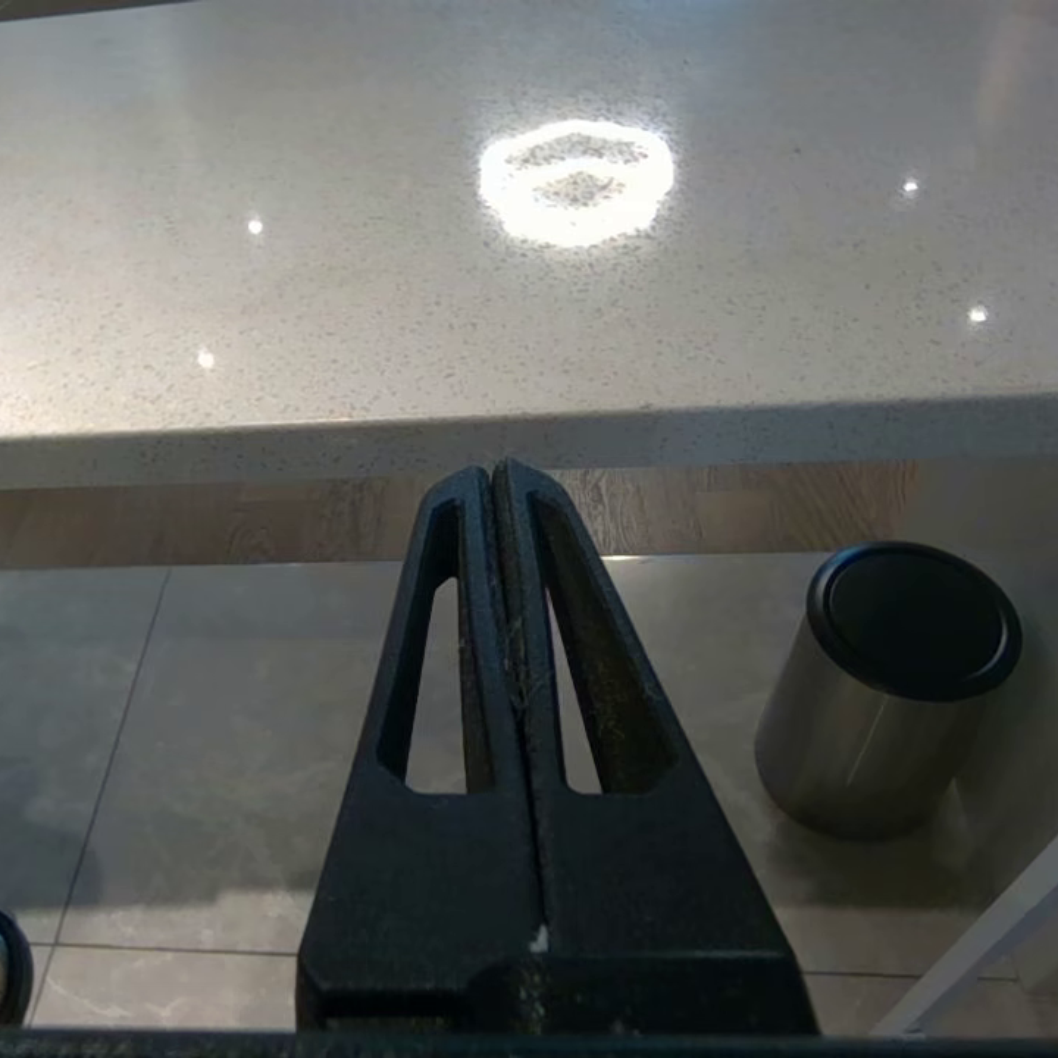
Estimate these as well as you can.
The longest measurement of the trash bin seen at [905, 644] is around 35.1 centimeters.
